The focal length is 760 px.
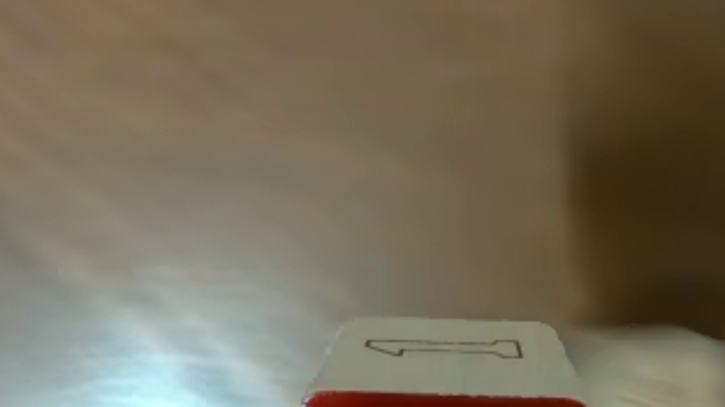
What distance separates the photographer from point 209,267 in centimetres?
21.0

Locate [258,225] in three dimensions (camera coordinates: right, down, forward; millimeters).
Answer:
(-28, 6, 209)

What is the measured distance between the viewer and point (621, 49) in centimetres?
19.9

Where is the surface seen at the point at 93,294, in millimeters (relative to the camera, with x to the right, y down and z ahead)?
(-73, 25, 213)

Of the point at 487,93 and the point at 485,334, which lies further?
the point at 487,93

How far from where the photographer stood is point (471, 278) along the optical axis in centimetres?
20.2

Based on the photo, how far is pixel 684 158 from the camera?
0.197 metres

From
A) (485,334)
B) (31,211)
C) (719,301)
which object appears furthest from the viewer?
(31,211)

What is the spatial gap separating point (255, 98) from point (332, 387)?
0.141m

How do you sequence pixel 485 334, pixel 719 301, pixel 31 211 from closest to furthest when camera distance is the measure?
pixel 485 334, pixel 719 301, pixel 31 211

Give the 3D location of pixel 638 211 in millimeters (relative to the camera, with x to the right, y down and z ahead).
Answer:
(75, 2, 198)

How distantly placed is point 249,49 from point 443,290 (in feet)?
0.276

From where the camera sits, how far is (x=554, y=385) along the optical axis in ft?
0.264

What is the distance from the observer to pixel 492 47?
0.666ft

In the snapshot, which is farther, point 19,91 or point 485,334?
point 19,91

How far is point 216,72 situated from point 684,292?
0.461ft

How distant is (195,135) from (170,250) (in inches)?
1.27

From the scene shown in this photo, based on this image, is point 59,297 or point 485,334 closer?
point 485,334

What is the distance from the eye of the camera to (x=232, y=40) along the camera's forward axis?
210mm

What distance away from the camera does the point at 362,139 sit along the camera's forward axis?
20.6 centimetres

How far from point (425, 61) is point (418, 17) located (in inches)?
0.47

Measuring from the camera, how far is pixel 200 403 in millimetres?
209

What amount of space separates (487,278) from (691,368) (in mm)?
61
